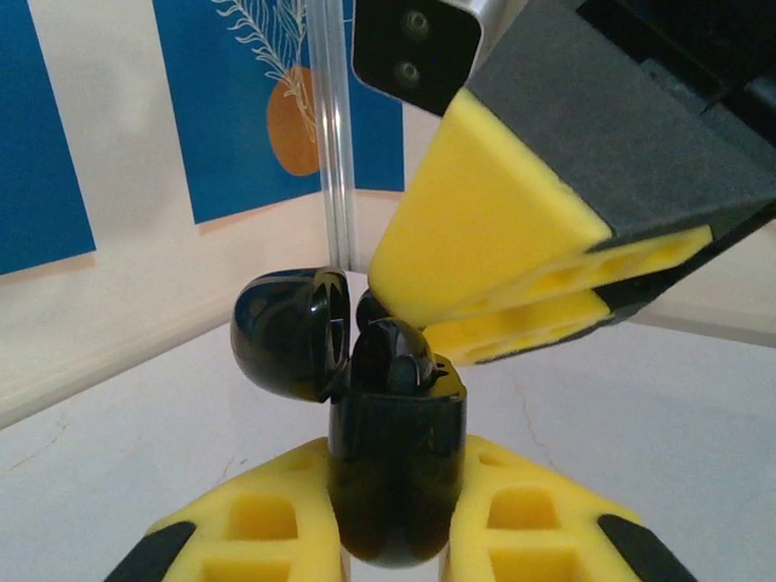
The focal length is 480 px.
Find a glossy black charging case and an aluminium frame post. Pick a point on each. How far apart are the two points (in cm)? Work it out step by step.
Glossy black charging case: at (397, 450), depth ≈ 6.4 cm
Aluminium frame post: at (330, 146), depth ≈ 77.6 cm
Offset in the image plane ≈ 27.1 cm
Depth offset = 77.6 - 6.4 = 71.2 cm
Total distance = √(offset in the image plane² + depth offset²) = √(27.1² + 71.2²) = 76.2 cm
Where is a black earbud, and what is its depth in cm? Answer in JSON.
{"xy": [391, 357], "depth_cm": 6.9}
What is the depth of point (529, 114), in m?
0.078
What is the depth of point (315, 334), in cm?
6.6
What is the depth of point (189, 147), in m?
0.581
